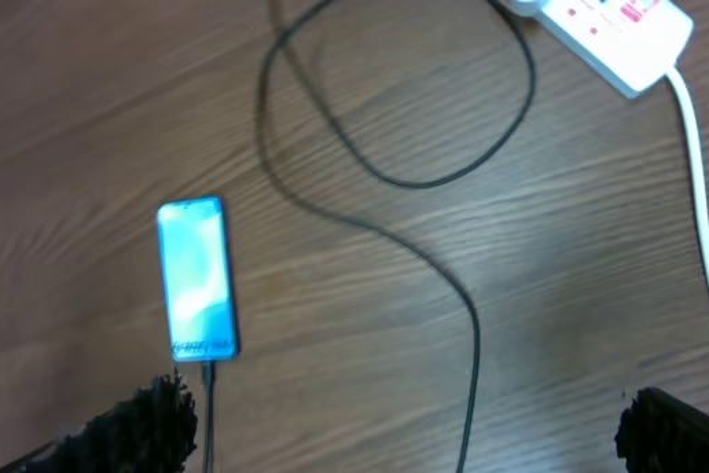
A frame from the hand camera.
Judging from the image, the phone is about 0.158 m long.
